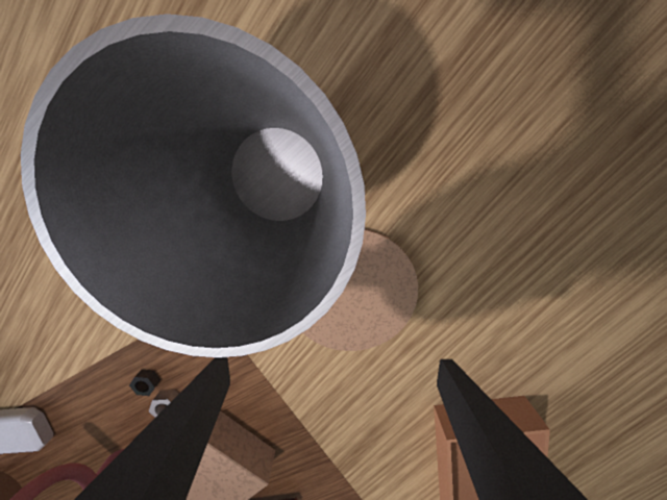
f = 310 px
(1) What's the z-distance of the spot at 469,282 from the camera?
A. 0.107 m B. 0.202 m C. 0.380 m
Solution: B. 0.202 m
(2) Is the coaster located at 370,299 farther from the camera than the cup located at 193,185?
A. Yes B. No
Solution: A. Yes
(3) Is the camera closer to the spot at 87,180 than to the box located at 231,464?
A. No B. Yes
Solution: B. Yes
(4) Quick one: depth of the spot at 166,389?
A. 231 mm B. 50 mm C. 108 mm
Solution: A. 231 mm
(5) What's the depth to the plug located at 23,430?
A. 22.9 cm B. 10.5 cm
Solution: A. 22.9 cm
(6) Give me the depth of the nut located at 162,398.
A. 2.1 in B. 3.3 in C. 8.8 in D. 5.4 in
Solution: C. 8.8 in
